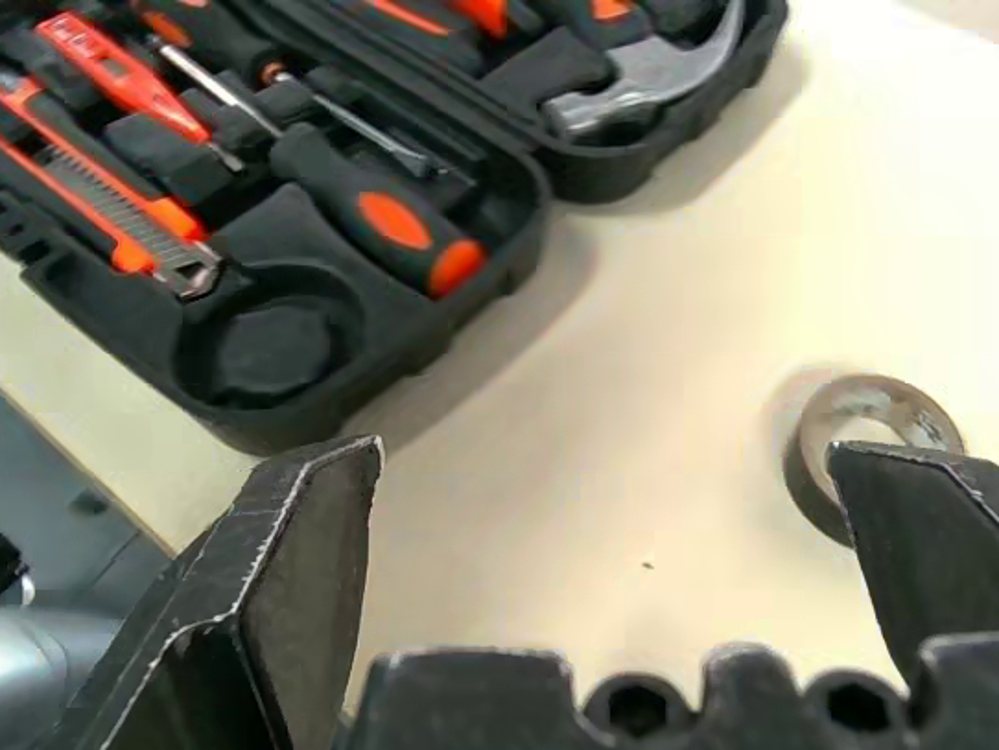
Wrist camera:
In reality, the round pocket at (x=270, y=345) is 0.059 meters wide.
